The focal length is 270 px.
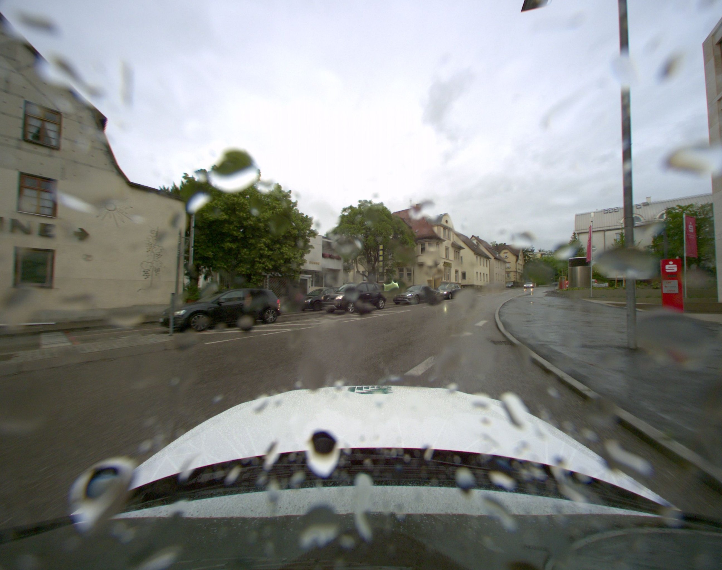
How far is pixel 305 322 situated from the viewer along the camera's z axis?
1025 cm

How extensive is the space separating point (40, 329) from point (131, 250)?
462 centimetres

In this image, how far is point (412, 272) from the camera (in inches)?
1577

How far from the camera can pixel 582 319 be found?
9050 millimetres

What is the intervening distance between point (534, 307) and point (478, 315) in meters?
4.12

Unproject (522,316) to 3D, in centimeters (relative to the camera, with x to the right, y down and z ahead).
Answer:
(611, 128, 1054)

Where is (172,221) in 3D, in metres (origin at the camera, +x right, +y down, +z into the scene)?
(-10.75, -3.36, 14.98)

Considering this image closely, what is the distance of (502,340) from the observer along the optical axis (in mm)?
6888

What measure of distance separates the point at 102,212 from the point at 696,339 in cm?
2156

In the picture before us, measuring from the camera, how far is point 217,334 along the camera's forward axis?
789 centimetres

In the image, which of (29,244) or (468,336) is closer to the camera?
(468,336)

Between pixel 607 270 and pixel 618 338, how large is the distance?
55836 mm

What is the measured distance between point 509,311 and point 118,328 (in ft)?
61.0

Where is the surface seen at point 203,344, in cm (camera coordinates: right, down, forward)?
(-398, 147, 662)

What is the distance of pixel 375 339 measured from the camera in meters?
7.18

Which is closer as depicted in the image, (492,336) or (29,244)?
(492,336)

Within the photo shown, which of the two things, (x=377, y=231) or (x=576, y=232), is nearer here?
(x=377, y=231)

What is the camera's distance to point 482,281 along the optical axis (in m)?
54.9

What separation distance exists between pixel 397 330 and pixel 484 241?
6569 cm

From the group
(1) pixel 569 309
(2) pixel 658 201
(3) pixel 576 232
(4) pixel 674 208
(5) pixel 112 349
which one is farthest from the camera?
(3) pixel 576 232

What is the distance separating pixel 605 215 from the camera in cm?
5152

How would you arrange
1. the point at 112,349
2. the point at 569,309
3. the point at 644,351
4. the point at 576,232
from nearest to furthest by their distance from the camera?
1. the point at 644,351
2. the point at 112,349
3. the point at 569,309
4. the point at 576,232

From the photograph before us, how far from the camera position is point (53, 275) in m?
11.6
